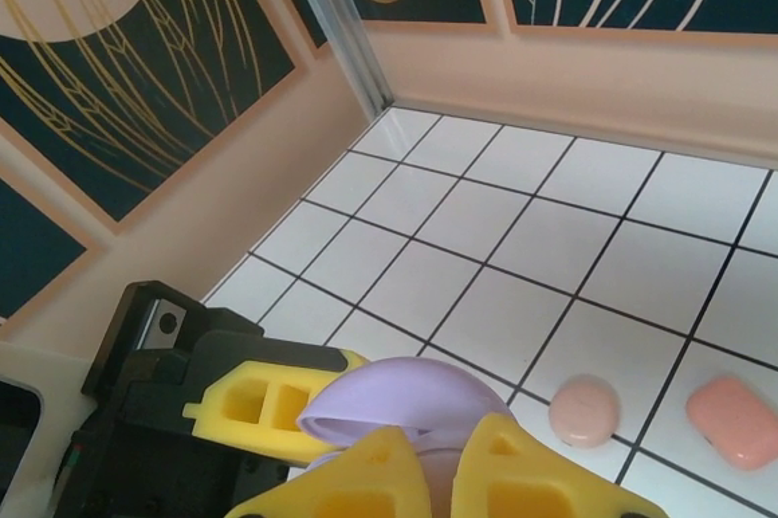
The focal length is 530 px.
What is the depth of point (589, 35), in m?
0.54
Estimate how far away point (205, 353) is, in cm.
13.0
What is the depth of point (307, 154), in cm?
78.4
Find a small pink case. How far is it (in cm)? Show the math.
Location: (749, 435)
Edges: (715, 446), (762, 400)
Apparent size = sqrt((762 - 715)**2 + (446 - 400)**2) = 66 px
Actual size ~ 4.5 cm
Distance = focal length * actual size / apparent size = 530 * 4.5 / 66 = 36.1 cm
